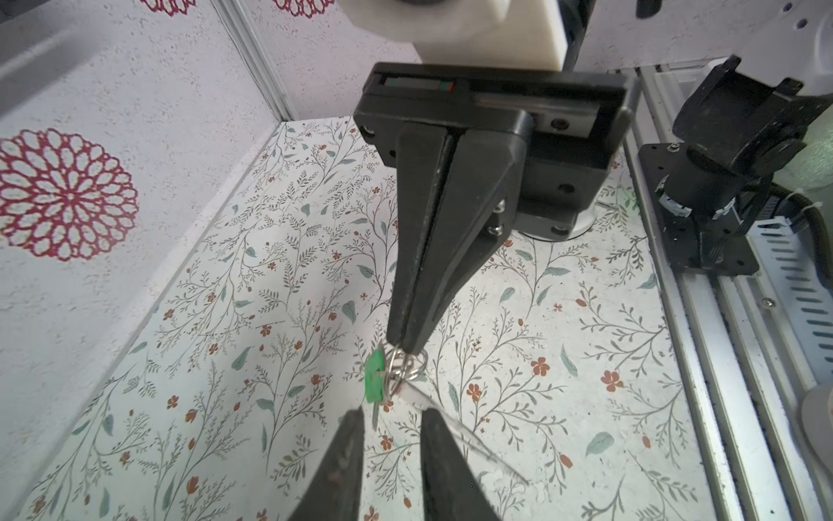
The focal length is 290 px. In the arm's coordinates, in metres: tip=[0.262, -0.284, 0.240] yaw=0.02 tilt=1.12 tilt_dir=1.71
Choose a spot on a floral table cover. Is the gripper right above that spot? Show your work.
Floral table cover: at (201, 436)
Spot straight below the gripper: (448, 466)
Gap right in the picture ≈ -0.291 m
Gap up in the picture ≈ 0.035 m
Picture right, in the arm's axes = (cos(yaw), sin(yaw)) = (cos(0.02), sin(0.02)) = (1.000, 0.020)
Picture up, in the arm's axes = (-sin(yaw), cos(yaw)) = (-0.020, 1.000)
Move = gap right × picture right + gap up × picture up = -0.291 × (1.000, 0.020) + 0.035 × (-0.020, 1.000) = (-0.292, 0.029) m
New position = tip + move = (0.262, -0.284) + (-0.292, 0.029) = (-0.030, -0.255) m
Length of the move = √((-0.292)² + 0.029²) = 0.293 m
Lined up (within 0.02 m)? 0.293 ≥ 0.02, so no
